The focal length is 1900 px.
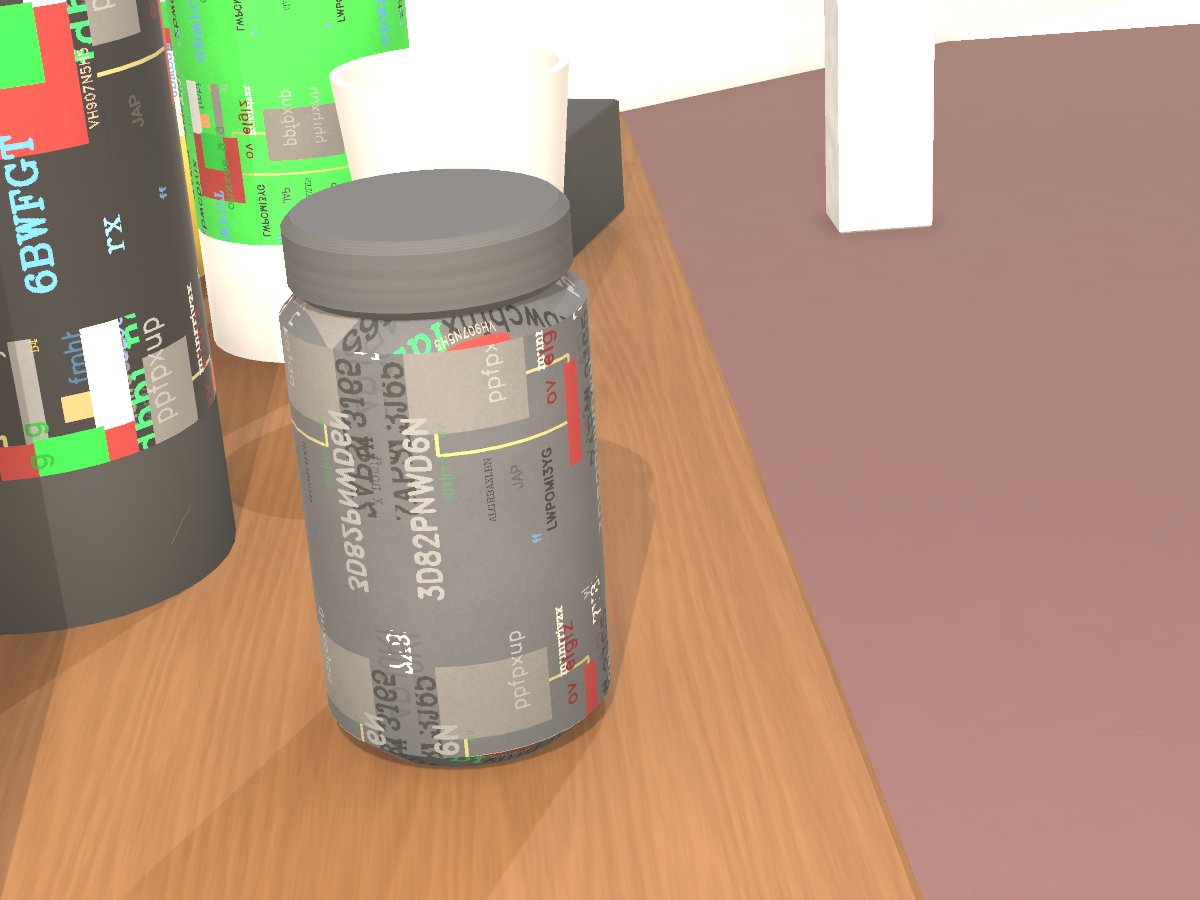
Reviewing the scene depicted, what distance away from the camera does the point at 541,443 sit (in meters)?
0.363

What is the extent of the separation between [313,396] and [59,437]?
104mm

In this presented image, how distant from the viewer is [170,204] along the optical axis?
17.68 inches

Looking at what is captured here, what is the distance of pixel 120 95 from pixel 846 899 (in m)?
0.237

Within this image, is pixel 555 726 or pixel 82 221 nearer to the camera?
pixel 555 726

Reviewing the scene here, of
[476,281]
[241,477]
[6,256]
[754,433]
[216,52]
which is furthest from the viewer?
[754,433]

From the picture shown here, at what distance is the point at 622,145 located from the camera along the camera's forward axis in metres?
0.870

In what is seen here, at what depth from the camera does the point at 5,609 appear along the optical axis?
0.452 m

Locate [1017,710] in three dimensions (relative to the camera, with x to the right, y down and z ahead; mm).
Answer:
(428, 267, 1942)

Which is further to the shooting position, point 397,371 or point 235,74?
point 235,74

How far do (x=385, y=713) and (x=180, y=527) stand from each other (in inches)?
4.30

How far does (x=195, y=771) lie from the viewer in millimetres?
393

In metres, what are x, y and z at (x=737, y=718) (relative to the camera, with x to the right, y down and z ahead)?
(0.029, 0.057, 0.400)

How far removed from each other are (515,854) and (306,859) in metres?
0.040

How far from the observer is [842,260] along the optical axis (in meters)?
3.379

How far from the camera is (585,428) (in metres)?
0.375

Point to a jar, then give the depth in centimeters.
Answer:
(447, 461), 35.6 centimeters

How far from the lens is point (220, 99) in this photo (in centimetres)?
59.2
